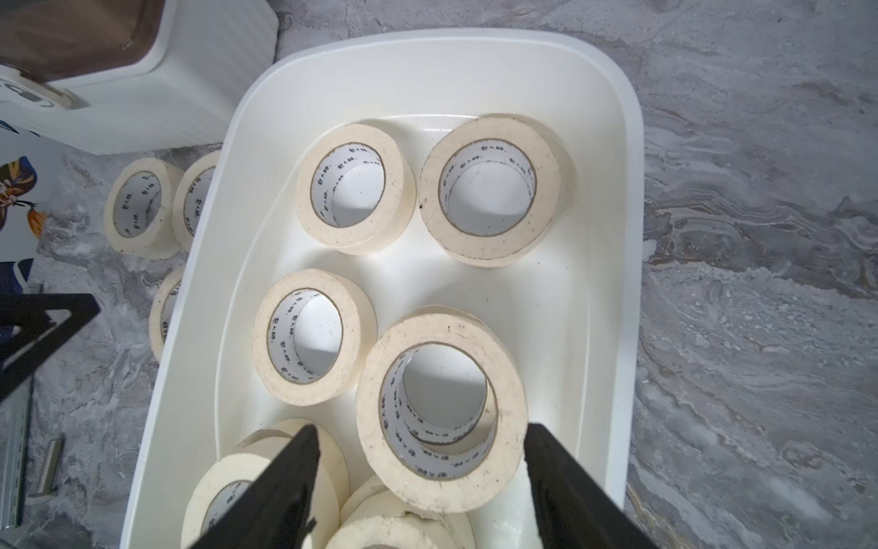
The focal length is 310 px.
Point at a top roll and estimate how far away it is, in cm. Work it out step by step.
Position in the image: (138, 229)
Opposite edges: (141, 256), (144, 158)
Span in the image = √((144 - 141)² + (256 - 158)²) = 98 px
Real span ≈ 12.3 cm
Distance from the camera = focal length · real span / span in the image = 310 · 12.3 / 98 = 38.9 cm
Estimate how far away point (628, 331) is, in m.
0.17
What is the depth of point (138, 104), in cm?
32.5
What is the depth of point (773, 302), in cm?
22.6
